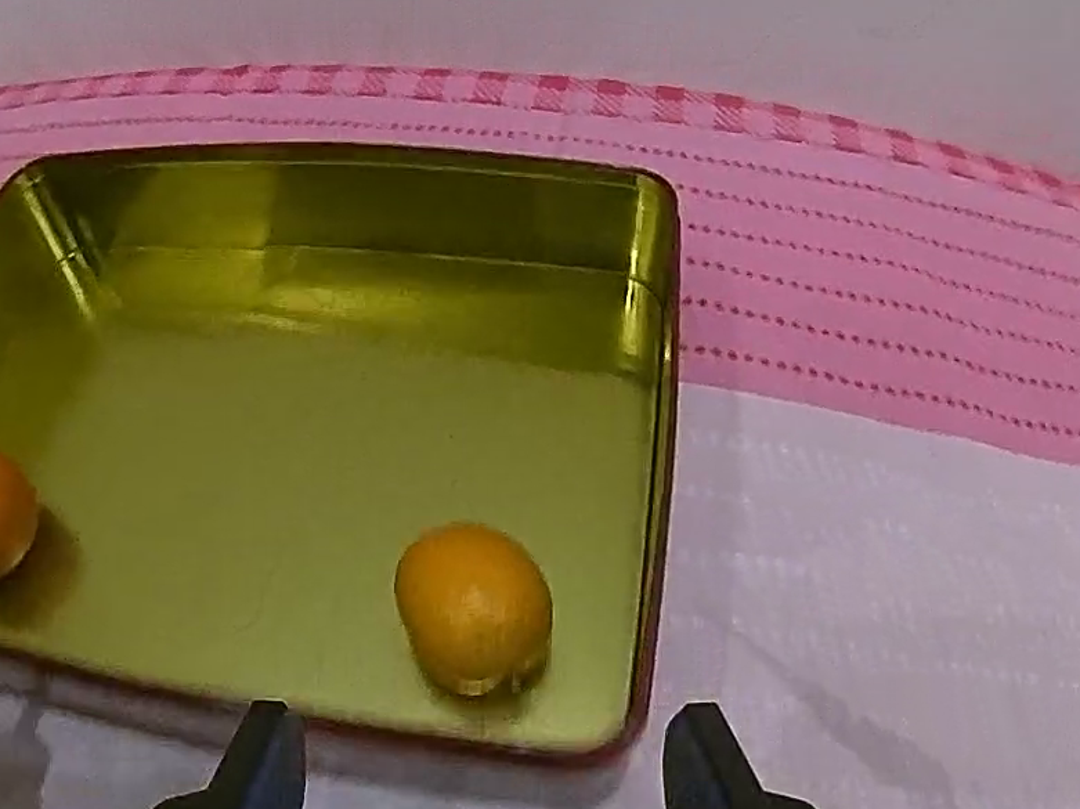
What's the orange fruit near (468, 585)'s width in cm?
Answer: 3.4 cm.
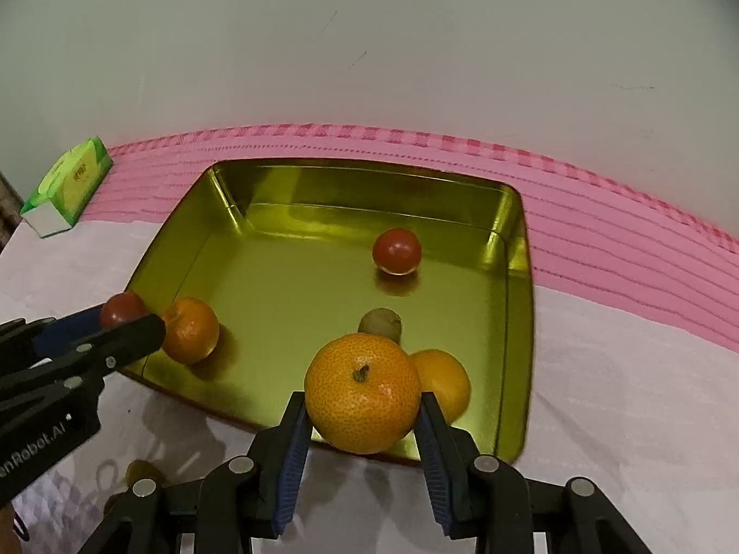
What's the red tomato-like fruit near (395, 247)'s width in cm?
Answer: 3.0 cm.
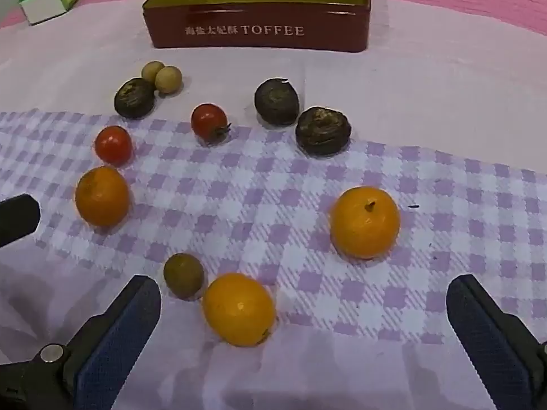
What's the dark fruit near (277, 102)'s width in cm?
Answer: 3.3 cm.
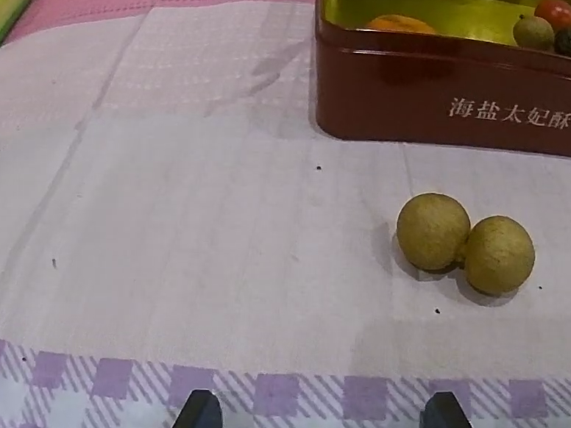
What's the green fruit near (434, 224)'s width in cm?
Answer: 2.3 cm.
